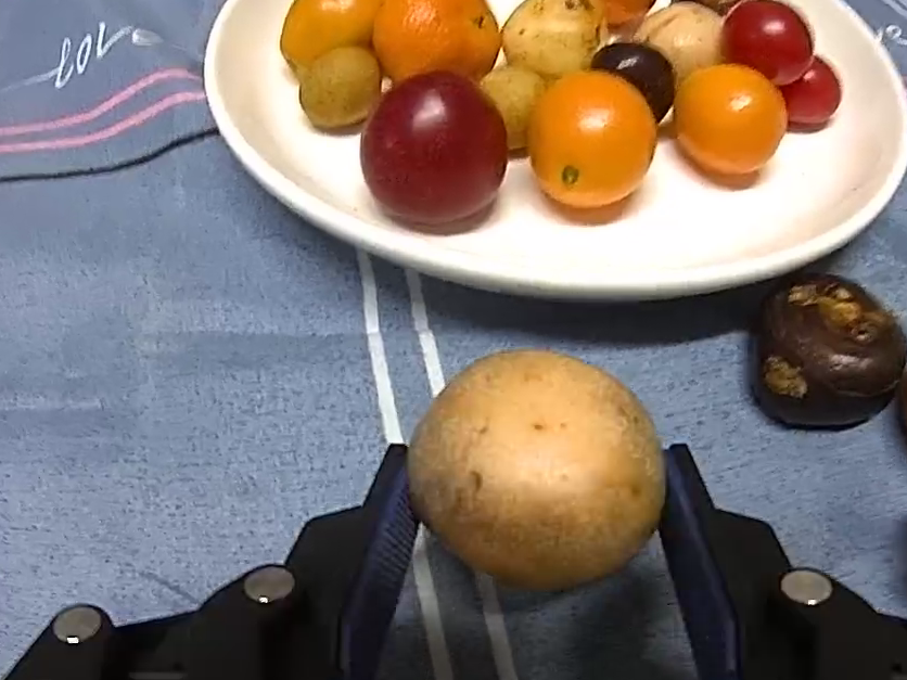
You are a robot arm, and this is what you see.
Q1. Pushing the wrinkled dark brown fruit near 827,347 from its left side in the image, would it travel toward the edge or the middle of the photo?
A1. The edge

Q2. On a mirror-reversed display of this view, which side of the tan-brown round fruit near 537,474 would the wrinkled dark brown fruit near 827,347 show up on, right or left?
A2. Left

Q3. Leaving out the nearer of the tan-brown round fruit near 537,474 and the wrinkled dark brown fruit near 827,347 to the camera, is the wrinkled dark brown fruit near 827,347 the one left?
A3. Yes

